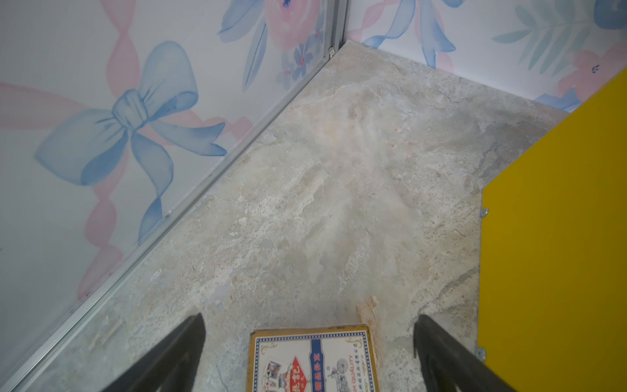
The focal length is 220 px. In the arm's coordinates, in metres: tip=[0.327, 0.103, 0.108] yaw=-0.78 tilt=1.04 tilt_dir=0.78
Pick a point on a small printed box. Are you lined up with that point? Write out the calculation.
Small printed box: pixel (318, 360)
Going straight down, the gripper lands at: (304, 339)
Error right in the picture ~ 0.011 m
Error up in the picture ~ -0.012 m
Picture right, in the arm's axes = (cos(yaw), sin(yaw)) = (cos(-0.78), sin(-0.78)) = (0.711, -0.703)
Picture up, in the arm's axes = (-sin(yaw), cos(yaw)) = (0.703, 0.711)
Move = error right * picture right + error up * picture up = 0.011 * (0.711, -0.703) + (-0.012) * (0.703, 0.711) = (-0.001, -0.016) m
New position = tip + move = (0.327, 0.103) + (-0.001, -0.016) = (0.326, 0.087) m
Distance to move = sqrt((-0.001)**2 + (-0.016)**2) = 0.016 m
Lined up (within 0.02 m)? 0.016 < 0.02, so yes
